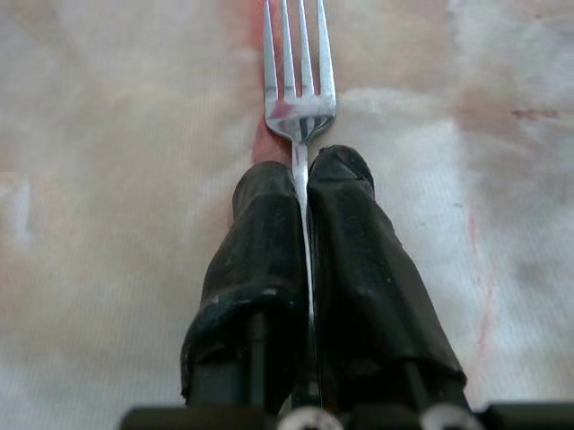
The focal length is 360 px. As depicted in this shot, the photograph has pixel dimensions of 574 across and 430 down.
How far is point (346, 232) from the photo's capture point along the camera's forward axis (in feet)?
0.226

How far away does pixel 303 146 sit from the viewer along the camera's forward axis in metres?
0.115

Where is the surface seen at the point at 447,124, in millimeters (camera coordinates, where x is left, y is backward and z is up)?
(-50, -111, 26)

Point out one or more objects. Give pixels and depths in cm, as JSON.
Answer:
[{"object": "fork", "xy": [301, 114], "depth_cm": 12.0}]

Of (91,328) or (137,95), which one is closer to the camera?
(91,328)

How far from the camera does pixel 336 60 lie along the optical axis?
0.123m

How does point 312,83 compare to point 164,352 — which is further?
point 312,83

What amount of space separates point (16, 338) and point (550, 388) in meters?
0.121

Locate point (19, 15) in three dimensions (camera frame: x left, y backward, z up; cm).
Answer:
(11.9, -16.4, 8.7)

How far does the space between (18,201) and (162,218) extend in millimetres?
46

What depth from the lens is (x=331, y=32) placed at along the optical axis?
0.126m

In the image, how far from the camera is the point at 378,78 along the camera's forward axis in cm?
11.9

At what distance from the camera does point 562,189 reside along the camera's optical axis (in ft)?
0.309

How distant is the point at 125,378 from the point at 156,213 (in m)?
0.043

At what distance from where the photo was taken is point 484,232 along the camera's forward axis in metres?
0.094

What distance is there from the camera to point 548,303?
83 mm

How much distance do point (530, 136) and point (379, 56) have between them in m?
0.053
